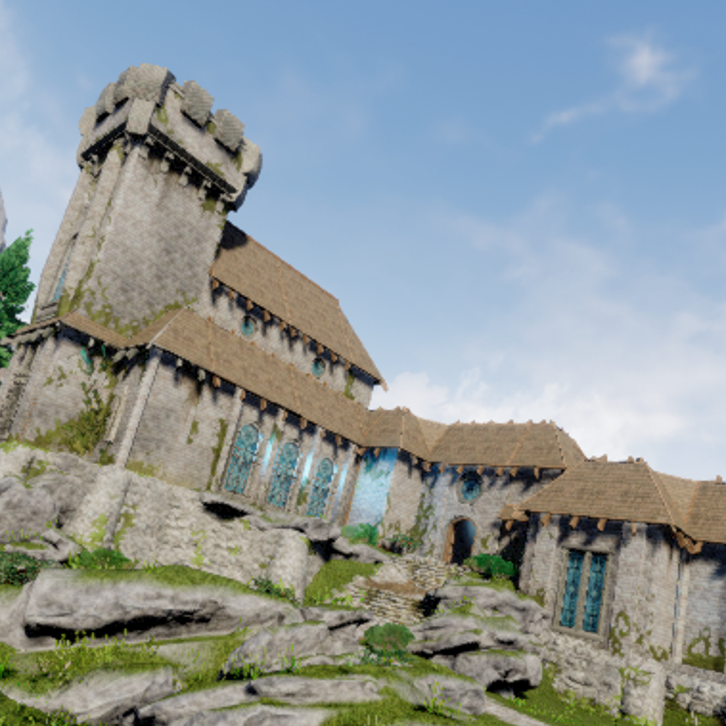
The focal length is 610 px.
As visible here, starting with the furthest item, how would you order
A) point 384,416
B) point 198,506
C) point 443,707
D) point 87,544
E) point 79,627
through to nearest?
point 384,416 → point 198,506 → point 87,544 → point 79,627 → point 443,707

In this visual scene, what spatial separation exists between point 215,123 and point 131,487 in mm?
20534

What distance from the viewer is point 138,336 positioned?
3055 cm

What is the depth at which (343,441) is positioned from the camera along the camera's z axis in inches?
1465

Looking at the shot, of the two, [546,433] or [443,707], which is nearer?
[443,707]

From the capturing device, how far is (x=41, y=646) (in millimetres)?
15668

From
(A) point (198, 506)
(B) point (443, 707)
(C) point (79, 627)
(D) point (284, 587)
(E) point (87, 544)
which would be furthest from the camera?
(A) point (198, 506)

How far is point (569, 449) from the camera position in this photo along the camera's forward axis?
35120mm

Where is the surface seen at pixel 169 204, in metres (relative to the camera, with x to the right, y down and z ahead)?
(-10.23, -8.15, 33.27)

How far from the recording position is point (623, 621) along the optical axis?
24.4m

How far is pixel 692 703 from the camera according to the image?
22.3 m

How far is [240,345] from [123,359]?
617 centimetres

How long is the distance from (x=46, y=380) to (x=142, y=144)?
1307 cm

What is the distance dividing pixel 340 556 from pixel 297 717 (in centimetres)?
1836

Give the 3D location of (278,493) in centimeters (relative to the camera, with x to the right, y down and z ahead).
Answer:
(-469, 734, 3321)

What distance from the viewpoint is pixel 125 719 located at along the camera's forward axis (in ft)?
45.1

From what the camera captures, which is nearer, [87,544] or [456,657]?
[456,657]

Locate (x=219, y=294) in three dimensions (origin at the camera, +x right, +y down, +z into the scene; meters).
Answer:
(-8.14, -3.68, 35.05)

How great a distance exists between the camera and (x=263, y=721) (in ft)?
37.4

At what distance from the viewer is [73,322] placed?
28453mm

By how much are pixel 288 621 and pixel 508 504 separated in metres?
19.6

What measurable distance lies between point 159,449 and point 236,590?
1276cm

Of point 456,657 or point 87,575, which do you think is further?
point 456,657
